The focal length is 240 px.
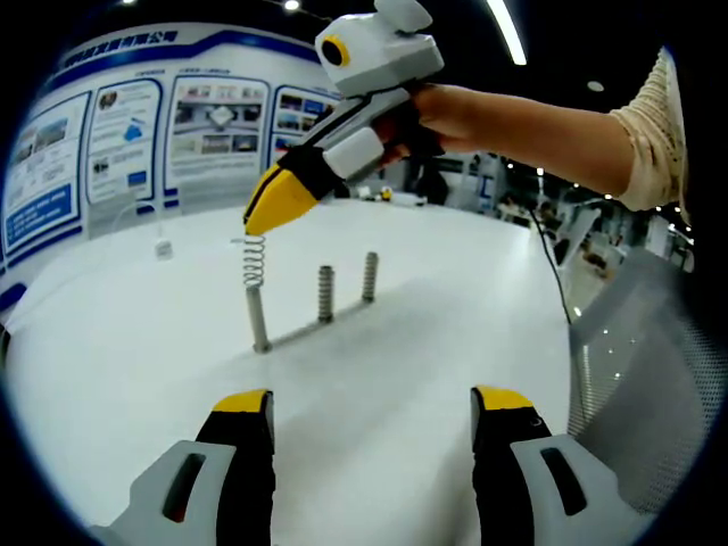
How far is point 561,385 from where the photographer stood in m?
0.164

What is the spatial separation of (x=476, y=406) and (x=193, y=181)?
3.816ft

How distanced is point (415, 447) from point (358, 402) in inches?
2.06

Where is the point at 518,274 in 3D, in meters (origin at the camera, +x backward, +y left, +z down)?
(-0.448, -0.324, -0.010)

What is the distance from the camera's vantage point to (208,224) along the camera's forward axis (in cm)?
60.5

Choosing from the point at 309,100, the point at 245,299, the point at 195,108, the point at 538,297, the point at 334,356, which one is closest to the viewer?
the point at 334,356

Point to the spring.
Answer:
(253, 258)

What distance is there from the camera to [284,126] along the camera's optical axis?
6.345ft

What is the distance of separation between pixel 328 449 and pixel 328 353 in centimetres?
9.2

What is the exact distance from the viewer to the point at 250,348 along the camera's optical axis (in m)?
0.190

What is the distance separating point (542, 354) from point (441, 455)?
177 mm

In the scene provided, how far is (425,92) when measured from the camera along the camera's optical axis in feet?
0.396

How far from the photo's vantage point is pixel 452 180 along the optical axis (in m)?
2.370

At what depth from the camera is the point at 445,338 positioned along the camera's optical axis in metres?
0.235

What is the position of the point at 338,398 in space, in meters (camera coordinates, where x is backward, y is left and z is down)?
(-0.157, 0.021, 0.085)

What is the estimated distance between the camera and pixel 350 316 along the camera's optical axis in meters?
0.257

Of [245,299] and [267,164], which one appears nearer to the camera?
[245,299]

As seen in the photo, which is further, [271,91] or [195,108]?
[271,91]
